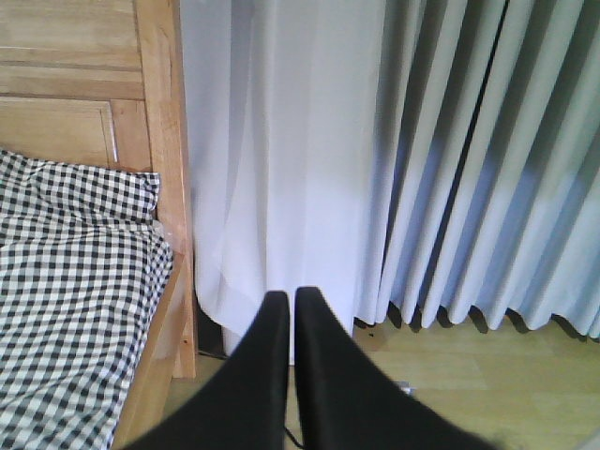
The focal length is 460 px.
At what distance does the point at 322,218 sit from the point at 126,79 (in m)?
0.505

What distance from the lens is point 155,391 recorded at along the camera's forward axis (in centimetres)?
81.6

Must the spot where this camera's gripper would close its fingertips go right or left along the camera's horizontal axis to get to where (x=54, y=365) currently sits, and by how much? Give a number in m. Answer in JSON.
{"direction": "left", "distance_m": 0.303}

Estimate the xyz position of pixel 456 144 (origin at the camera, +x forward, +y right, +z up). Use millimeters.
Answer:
(1145, 406, 151)

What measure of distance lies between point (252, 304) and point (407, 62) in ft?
2.209

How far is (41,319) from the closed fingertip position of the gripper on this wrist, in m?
0.671

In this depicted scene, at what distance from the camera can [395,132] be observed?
1.105 m

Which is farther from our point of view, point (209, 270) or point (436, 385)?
point (436, 385)

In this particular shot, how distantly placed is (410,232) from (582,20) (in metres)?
0.646

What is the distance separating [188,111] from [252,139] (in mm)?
151

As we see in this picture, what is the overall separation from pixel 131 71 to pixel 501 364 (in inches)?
50.28

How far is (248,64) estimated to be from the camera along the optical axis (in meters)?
0.941

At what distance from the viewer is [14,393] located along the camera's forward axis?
546mm

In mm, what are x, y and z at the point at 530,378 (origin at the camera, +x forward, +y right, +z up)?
(1315, 671, -482)

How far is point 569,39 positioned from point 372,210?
22.82 inches

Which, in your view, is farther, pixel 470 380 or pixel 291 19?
pixel 470 380

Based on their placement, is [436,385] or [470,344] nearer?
[436,385]

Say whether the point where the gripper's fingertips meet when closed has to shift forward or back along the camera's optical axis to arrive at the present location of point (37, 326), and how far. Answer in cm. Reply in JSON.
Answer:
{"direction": "forward", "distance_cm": 53.9}

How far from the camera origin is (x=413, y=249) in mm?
1345

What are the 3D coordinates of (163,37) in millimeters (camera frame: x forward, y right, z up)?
(852, -231, 307)

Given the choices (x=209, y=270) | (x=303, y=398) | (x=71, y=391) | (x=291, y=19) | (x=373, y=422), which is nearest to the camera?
(x=373, y=422)

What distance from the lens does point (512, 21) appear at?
3.245 feet

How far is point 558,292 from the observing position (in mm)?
1378

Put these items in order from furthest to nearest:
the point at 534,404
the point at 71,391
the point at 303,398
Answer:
the point at 534,404 → the point at 71,391 → the point at 303,398

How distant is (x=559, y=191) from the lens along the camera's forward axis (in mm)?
1223

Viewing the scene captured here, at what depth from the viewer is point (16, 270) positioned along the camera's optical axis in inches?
28.63

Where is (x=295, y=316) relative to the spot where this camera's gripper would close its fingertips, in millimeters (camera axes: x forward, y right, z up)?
(-10, 1, 4)
